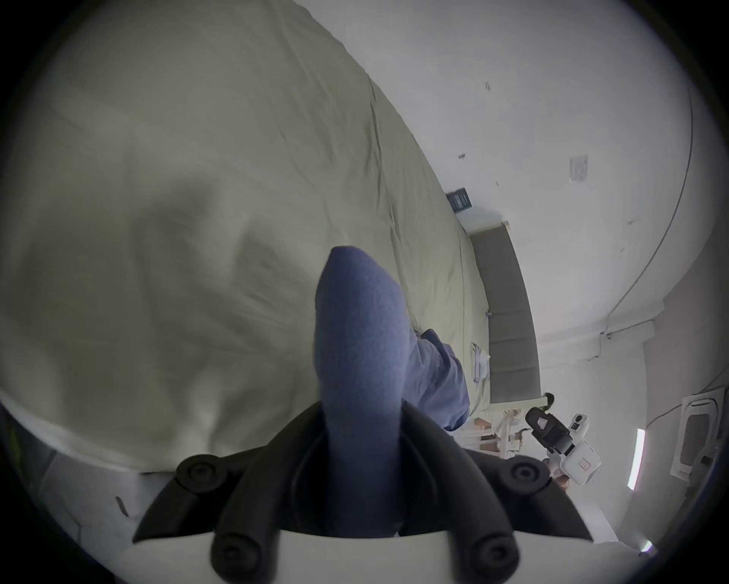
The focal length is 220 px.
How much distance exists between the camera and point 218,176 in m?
0.108

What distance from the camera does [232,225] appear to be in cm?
11.6

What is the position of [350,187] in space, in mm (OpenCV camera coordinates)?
(-17, -126, 240)

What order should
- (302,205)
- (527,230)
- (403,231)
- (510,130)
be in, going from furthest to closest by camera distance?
(527,230) → (510,130) → (403,231) → (302,205)

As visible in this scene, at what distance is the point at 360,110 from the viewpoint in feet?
1.067

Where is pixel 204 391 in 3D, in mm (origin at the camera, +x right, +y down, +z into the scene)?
(-84, 51, 85)

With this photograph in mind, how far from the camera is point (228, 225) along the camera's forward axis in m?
0.114

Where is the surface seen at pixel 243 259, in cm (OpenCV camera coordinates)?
(-7.6, -2.1, 12.2)

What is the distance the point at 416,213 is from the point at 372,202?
201mm

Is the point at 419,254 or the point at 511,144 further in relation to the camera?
the point at 511,144

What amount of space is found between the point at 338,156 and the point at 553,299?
246.4cm

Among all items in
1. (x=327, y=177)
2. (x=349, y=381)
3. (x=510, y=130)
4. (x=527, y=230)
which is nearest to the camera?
(x=349, y=381)

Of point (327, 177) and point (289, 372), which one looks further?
point (327, 177)

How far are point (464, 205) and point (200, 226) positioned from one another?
152.5 cm

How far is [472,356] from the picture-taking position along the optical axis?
757 millimetres

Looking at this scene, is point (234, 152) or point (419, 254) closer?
point (234, 152)

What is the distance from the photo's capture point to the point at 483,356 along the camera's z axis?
2.999ft

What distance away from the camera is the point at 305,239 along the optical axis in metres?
0.169

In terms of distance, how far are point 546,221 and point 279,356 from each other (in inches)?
76.34

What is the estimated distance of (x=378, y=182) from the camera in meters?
0.314

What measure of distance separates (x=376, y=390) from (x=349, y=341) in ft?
0.068

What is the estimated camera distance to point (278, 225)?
14.8 cm

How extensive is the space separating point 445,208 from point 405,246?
669 mm
